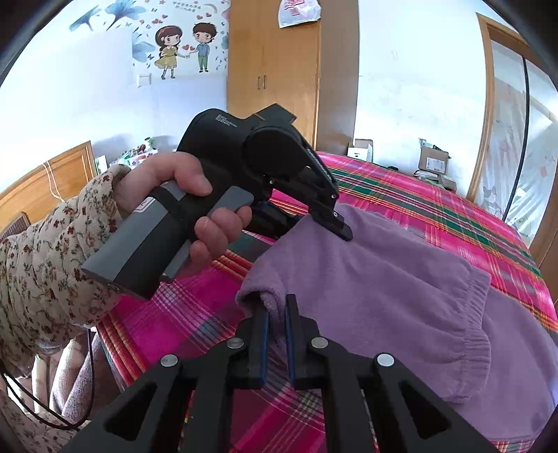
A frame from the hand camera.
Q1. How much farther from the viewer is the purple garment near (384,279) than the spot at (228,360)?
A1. 9.8cm

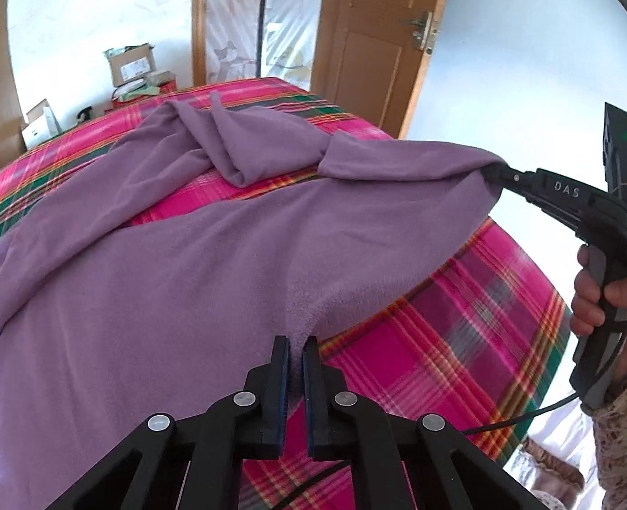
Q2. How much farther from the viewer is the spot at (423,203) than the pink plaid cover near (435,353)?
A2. 6.3cm

